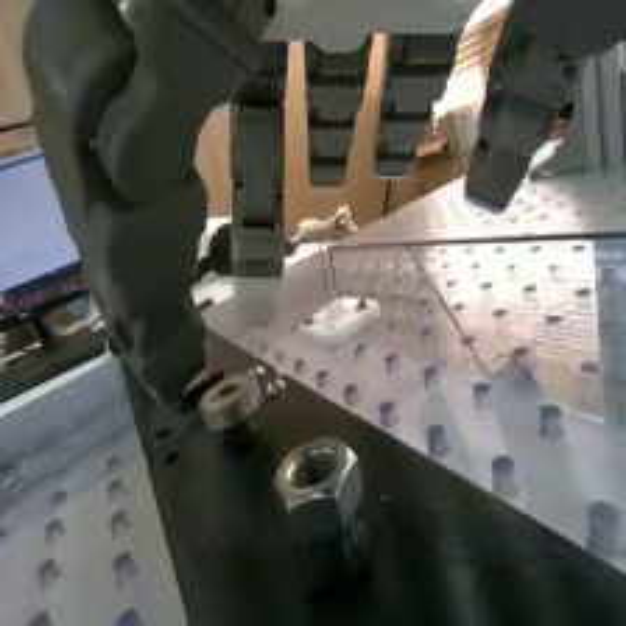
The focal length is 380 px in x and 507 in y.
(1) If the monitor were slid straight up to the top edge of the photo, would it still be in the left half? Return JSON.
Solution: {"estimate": "yes"}
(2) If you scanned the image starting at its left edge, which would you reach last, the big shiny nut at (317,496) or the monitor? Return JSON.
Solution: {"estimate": "the big shiny nut"}
